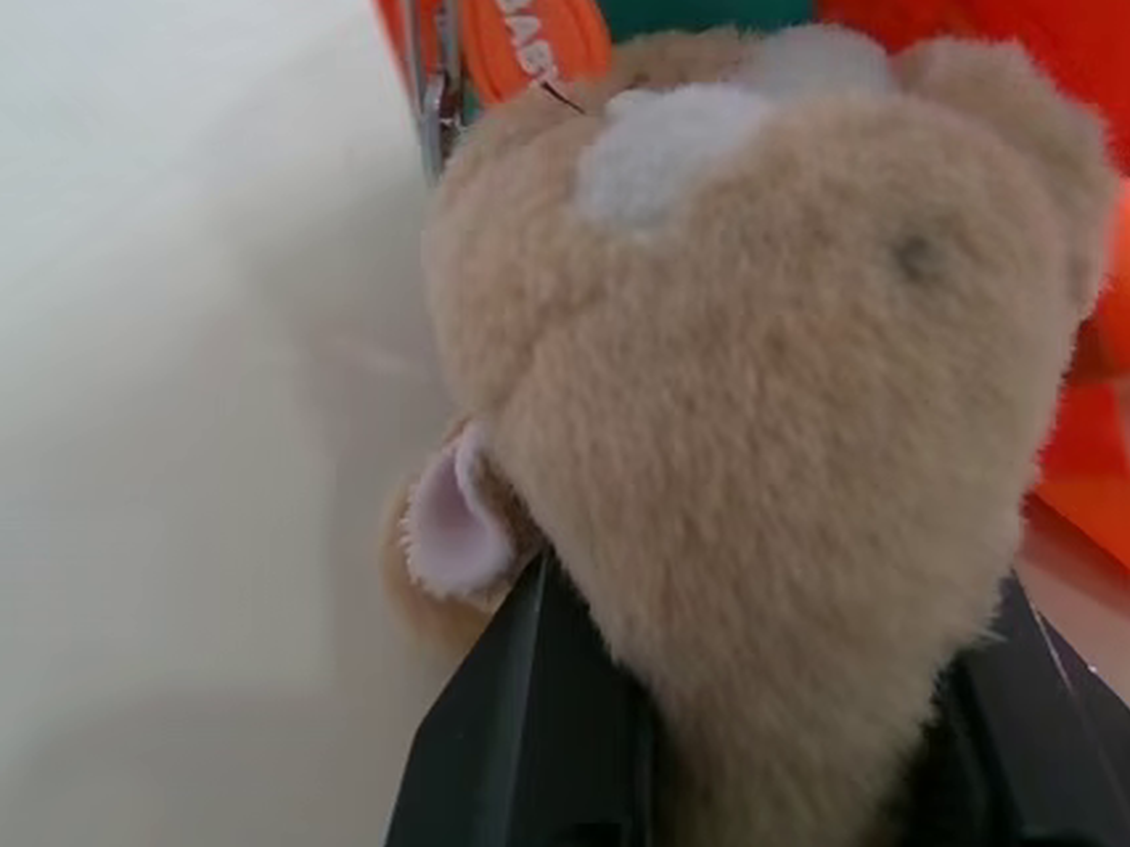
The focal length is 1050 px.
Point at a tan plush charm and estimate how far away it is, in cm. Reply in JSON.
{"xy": [755, 443], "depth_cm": 6.1}
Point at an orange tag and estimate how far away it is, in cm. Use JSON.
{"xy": [509, 1], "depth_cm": 9.3}
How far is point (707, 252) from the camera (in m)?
0.066
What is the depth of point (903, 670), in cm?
6.3
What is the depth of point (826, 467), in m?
0.061
